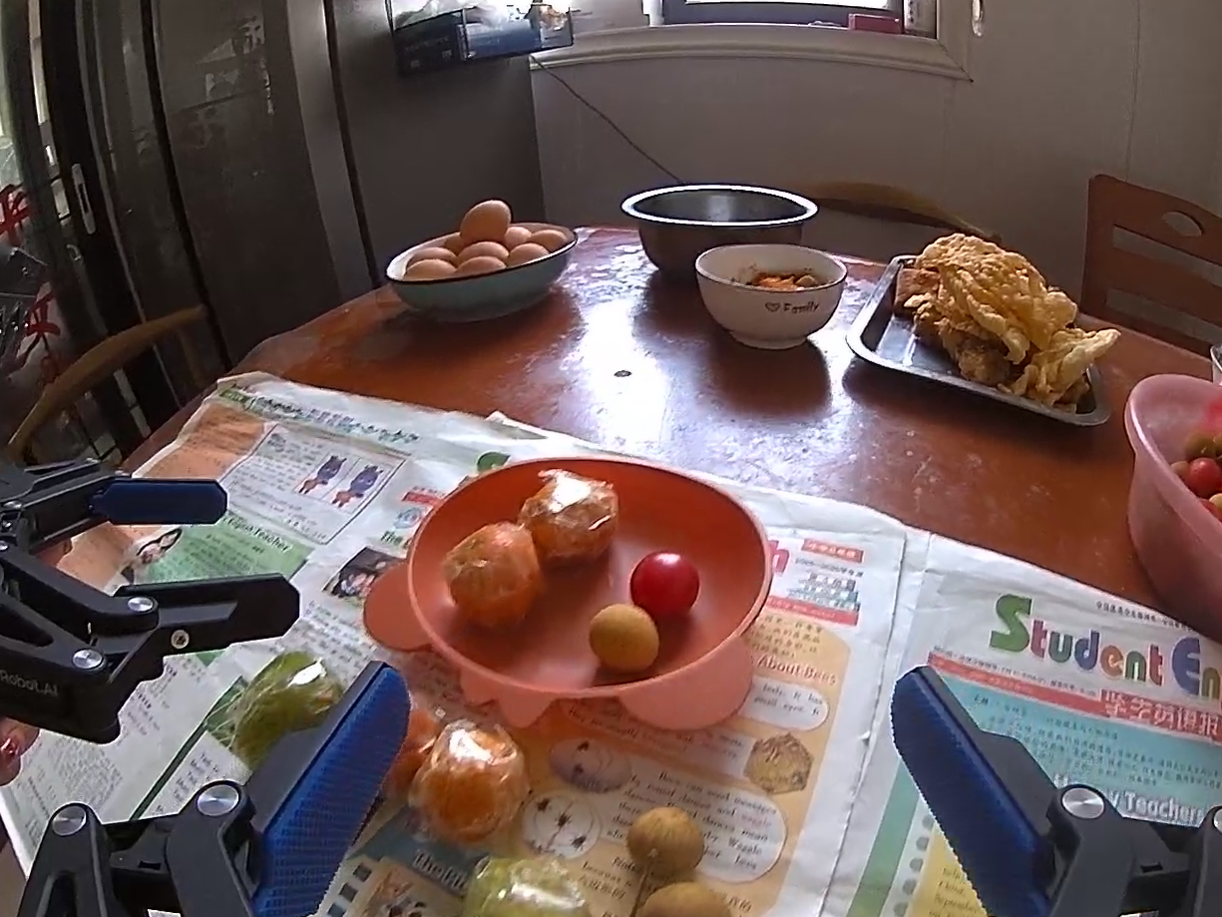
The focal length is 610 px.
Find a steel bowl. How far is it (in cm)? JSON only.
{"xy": [675, 227], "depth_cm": 49.1}
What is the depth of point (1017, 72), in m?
0.782
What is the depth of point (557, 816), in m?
0.191
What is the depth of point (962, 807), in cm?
7.8
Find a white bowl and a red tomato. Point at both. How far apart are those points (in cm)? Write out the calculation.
White bowl: pixel (758, 316), depth ~ 41.0 cm
Red tomato: pixel (664, 583), depth ~ 24.0 cm
Gap in the image plane ~ 17.8 cm
Depth gap = 41.0 - 24.0 = 17.0 cm
Distance = sqrt(gap in the image plane**2 + depth gap**2) = sqrt(17.8**2 + 17.0**2) = 24.6 cm
